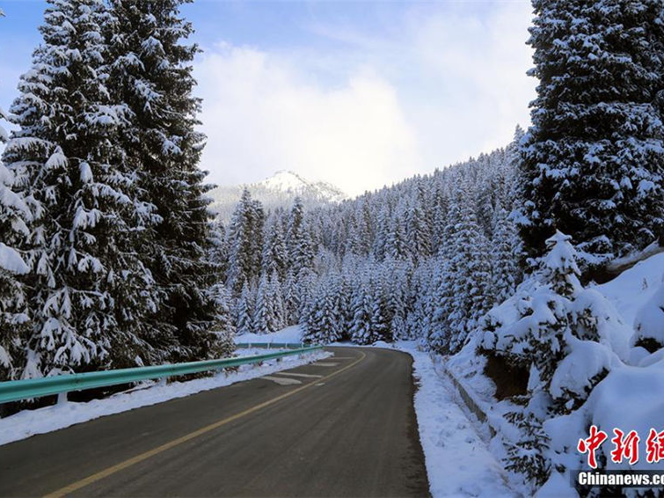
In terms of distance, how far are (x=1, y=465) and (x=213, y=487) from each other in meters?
2.65

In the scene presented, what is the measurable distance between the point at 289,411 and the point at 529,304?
564cm

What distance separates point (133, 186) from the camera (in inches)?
478

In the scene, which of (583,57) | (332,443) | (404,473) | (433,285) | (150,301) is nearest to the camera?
(404,473)

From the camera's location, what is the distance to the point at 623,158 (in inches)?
537

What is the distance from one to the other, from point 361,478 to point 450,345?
32.7m

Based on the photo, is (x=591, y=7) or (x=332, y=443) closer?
(x=332, y=443)

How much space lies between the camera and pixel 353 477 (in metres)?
5.13

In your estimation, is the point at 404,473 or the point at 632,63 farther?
the point at 632,63

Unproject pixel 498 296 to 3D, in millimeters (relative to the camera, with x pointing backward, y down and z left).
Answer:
(-30695, 3547, -12277)

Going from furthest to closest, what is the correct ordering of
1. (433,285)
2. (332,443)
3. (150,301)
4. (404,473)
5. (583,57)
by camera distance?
(433,285), (583,57), (150,301), (332,443), (404,473)

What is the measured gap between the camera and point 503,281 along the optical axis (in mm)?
31427

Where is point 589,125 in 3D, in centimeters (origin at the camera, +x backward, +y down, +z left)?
(-1499, -447, -934)

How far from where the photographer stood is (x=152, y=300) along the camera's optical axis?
42.2 feet

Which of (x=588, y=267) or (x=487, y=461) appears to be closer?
(x=487, y=461)

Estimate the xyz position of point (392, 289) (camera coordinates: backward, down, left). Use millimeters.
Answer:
(-69252, 6786, -10076)

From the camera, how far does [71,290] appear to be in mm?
10837

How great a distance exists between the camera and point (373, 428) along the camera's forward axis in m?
7.95

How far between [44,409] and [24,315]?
2465mm

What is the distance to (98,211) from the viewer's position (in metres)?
11.2

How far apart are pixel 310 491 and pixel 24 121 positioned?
12.1 meters

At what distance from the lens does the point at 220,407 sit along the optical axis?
923 cm

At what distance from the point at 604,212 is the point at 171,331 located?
15.3 meters
